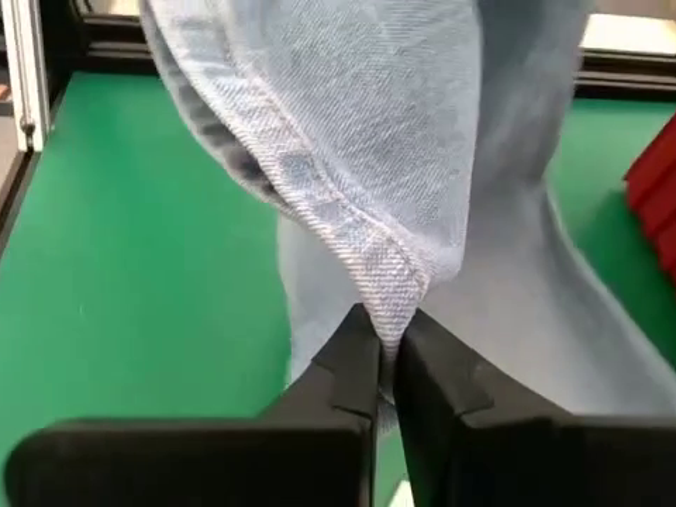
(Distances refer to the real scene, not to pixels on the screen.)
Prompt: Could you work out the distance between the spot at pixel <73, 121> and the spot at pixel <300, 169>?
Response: 37.5 centimetres

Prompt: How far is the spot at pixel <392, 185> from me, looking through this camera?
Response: The camera is 11.1 centimetres from the spot at pixel <392, 185>.

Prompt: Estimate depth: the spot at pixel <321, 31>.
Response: Somewhere near 12.1 centimetres.

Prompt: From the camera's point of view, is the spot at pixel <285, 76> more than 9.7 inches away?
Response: no

